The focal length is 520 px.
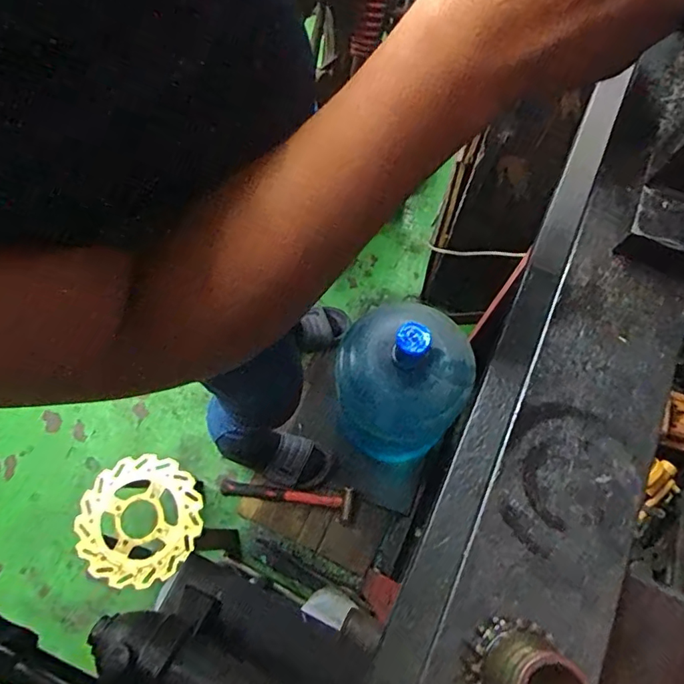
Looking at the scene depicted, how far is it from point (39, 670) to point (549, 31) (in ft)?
1.379

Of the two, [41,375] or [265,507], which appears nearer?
[41,375]

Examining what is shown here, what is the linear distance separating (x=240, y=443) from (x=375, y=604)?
1.509 feet

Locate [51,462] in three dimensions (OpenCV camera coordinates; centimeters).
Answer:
(-67.2, 27.9, 120.3)

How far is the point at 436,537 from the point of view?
0.297 m

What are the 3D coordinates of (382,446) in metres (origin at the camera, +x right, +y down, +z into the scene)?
(0.096, 0.249, 1.241)

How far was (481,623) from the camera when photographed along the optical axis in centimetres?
17.7

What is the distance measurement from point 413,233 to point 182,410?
0.780 meters

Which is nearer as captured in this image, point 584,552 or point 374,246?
point 584,552

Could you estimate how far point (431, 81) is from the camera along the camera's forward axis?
0.707ft

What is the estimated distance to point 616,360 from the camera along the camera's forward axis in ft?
0.695

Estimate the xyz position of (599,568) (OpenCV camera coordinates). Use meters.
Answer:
(0.091, 0.080, 0.184)

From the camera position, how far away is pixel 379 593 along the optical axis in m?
1.114

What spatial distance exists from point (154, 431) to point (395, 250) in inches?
30.82

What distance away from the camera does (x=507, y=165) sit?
83.6cm

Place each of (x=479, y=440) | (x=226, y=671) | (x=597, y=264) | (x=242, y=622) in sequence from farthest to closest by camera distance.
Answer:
1. (x=242, y=622)
2. (x=226, y=671)
3. (x=479, y=440)
4. (x=597, y=264)

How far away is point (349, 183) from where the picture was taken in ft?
0.794

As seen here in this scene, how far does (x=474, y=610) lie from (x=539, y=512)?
0.042 metres

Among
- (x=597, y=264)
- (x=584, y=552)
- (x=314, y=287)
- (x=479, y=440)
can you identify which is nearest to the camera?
(x=584, y=552)

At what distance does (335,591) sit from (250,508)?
26.2cm

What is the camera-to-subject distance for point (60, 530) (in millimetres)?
1167

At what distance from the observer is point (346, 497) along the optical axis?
1195 millimetres

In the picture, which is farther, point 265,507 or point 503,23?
point 265,507
